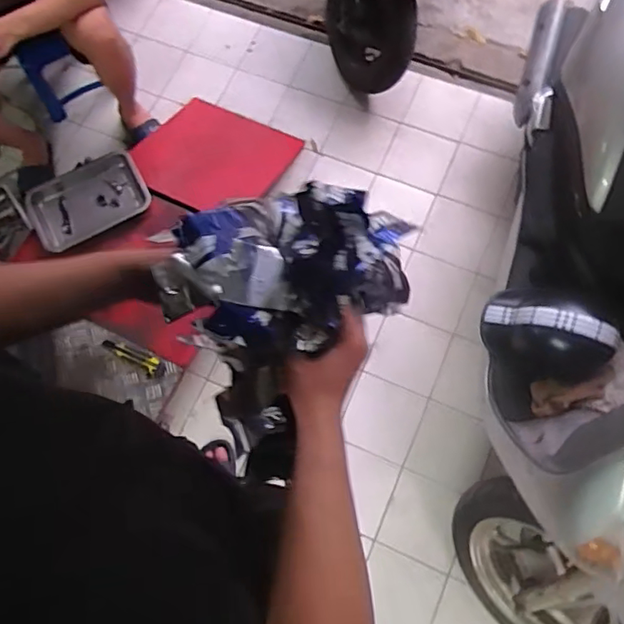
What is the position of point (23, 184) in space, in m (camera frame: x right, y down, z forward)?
(-0.997, -0.441, 1.857)

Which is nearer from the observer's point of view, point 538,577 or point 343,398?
point 343,398

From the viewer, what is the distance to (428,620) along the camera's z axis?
4.555 ft

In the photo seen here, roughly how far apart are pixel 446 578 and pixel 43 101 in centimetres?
200.5

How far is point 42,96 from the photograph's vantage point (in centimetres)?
190.8

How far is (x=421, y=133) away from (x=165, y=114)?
914 mm

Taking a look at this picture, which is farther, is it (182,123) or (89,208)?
(182,123)

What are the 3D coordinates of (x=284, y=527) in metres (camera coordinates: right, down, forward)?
(-0.024, 0.188, 0.470)

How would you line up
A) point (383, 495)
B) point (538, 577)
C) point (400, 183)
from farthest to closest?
point (400, 183)
point (383, 495)
point (538, 577)

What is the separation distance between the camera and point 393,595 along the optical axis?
1407mm

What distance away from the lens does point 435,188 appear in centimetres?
173.7

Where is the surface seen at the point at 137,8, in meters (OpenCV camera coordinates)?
(-0.657, -1.141, 2.019)

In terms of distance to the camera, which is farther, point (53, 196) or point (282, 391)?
point (53, 196)

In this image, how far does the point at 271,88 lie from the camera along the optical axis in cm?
192.7

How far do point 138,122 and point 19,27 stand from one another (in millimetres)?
552

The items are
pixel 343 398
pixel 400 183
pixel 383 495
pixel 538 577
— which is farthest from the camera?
pixel 400 183

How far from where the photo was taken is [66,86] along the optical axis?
6.740ft

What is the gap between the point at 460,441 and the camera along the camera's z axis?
144.2 cm

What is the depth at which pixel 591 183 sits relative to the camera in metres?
1.214

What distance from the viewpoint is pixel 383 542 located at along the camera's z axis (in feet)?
4.735

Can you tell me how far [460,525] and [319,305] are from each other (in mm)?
1027

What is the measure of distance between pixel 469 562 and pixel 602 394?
0.533 m

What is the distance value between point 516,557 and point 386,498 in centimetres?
36.8
